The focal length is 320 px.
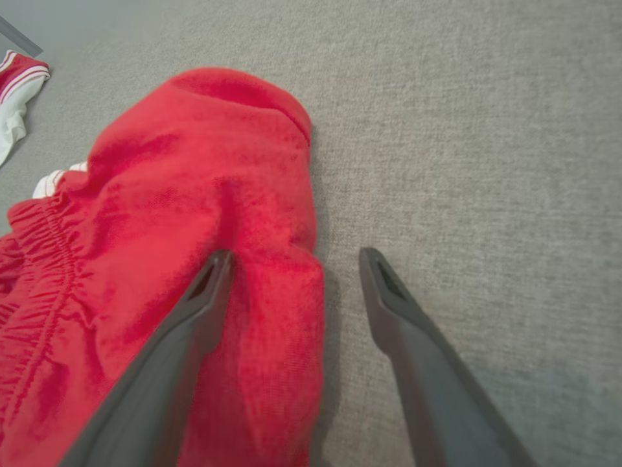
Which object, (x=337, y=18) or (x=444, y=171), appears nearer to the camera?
(x=444, y=171)

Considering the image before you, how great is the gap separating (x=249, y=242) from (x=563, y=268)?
3.44 inches

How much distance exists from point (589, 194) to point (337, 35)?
116mm

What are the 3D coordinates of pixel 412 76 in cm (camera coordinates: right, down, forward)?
(3.8, -5.9, 12.2)

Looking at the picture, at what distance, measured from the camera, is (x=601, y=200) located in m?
0.09

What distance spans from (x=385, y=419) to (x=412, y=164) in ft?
0.26

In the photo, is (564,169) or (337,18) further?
(337,18)

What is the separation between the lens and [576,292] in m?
0.08

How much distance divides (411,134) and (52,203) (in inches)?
5.77

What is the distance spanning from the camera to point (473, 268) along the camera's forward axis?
0.09m

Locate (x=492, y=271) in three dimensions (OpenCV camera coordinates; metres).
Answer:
(0.050, 0.010, 0.092)

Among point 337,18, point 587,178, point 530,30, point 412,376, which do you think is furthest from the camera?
point 337,18

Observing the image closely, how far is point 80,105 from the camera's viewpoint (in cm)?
22.6

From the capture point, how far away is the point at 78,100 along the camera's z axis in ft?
0.76

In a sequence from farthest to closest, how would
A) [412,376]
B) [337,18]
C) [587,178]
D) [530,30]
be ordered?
[337,18] > [530,30] > [587,178] > [412,376]

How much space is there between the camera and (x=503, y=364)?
8.5cm

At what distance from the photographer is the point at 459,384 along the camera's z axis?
6.3cm

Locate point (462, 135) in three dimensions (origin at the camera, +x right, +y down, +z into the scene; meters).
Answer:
(0.049, -0.032, 0.107)

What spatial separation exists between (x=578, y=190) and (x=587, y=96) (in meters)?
0.03

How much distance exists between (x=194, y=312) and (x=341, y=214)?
0.196 feet

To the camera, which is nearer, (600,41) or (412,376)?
(412,376)

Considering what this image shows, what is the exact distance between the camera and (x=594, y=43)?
102mm

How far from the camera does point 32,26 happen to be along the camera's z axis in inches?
24.21
